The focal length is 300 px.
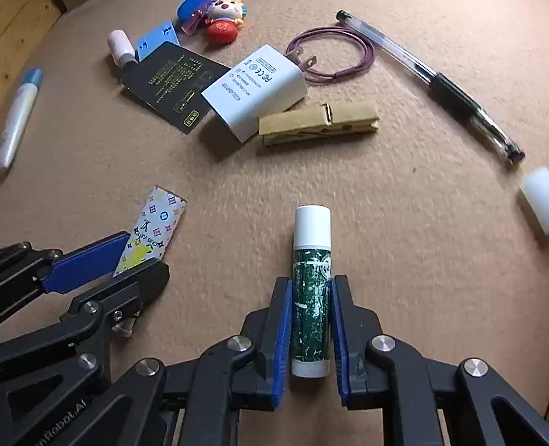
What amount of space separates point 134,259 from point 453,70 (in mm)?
209

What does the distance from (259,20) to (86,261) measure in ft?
0.65

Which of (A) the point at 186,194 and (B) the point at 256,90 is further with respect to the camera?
(A) the point at 186,194

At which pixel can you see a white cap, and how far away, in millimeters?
[545, 201], 97 millimeters

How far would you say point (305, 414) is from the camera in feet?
0.38

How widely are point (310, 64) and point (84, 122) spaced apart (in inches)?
7.70

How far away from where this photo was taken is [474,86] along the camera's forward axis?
0.13m

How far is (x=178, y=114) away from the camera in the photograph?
17.8cm

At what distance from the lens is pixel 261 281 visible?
137 mm

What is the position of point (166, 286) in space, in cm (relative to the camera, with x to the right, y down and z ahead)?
(-5.7, 3.3, 14.9)

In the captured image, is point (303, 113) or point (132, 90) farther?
point (132, 90)

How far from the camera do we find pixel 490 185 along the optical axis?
0.12 meters

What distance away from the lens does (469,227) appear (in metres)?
0.12

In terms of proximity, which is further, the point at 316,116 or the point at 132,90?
the point at 132,90

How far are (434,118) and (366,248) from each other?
7.8 centimetres

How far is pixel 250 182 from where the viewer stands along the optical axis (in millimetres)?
152

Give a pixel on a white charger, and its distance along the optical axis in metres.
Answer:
(256, 89), 0.139 metres

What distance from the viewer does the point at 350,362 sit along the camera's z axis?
74 millimetres

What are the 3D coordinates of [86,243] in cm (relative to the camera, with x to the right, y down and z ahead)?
(-12.9, 1.5, 17.5)
